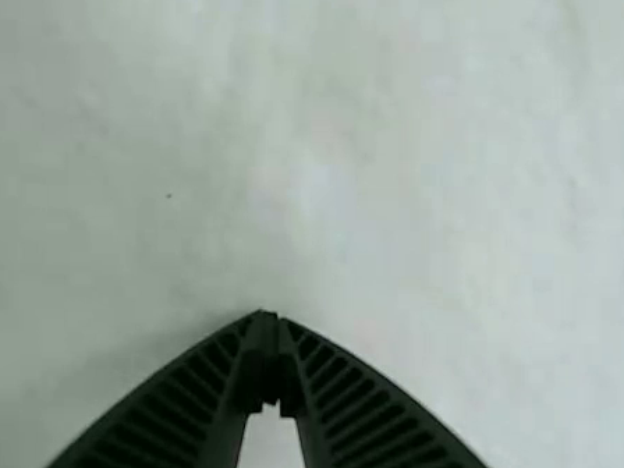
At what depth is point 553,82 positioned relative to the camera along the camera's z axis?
0.371 feet

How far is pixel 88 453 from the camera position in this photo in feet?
0.286

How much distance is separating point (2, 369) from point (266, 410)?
5.6cm

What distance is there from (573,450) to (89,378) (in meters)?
0.099

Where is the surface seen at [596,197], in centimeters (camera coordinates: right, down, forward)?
(5.2, -0.7, 11.6)

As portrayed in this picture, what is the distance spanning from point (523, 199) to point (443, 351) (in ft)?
0.108

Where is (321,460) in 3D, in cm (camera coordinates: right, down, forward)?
(0.1, 3.2, 8.7)

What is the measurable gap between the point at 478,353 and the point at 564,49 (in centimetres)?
5.8

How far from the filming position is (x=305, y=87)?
11.6cm

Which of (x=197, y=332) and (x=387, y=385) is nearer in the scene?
(x=387, y=385)

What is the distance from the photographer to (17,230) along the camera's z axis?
0.124m

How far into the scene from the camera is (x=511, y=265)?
0.120 meters

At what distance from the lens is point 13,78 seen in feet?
0.390

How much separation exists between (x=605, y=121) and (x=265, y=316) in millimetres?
72

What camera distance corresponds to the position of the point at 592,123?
0.114m

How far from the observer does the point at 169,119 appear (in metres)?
0.118

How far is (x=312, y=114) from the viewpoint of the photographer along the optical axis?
0.383 ft

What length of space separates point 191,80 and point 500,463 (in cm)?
9.7

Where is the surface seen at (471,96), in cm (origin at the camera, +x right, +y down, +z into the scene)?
(2.9, -2.5, 11.4)
